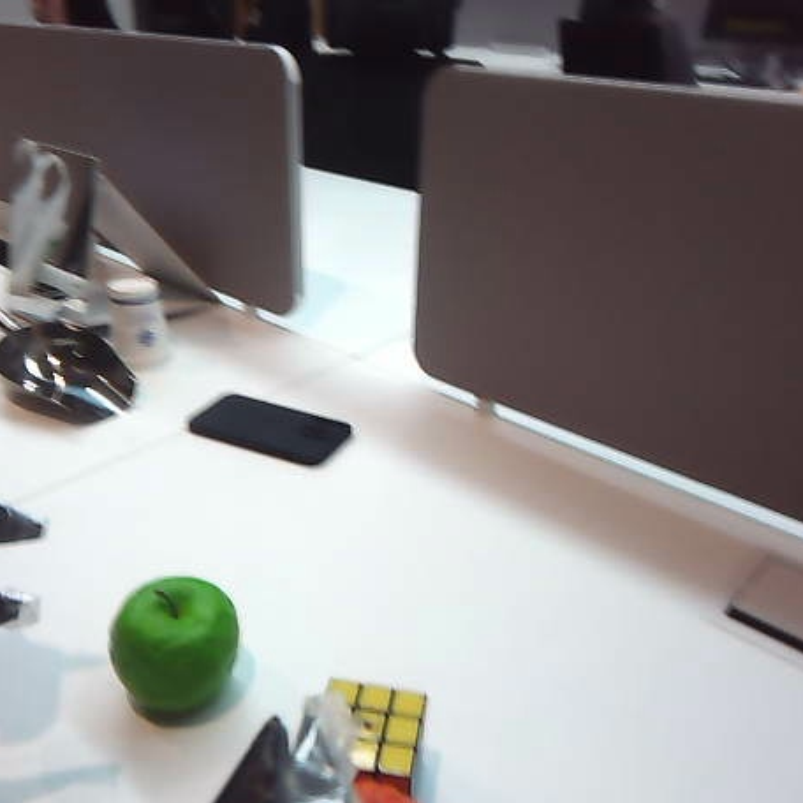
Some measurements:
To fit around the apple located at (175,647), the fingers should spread 78 millimetres.
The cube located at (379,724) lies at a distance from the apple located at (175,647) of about 132 millimetres.
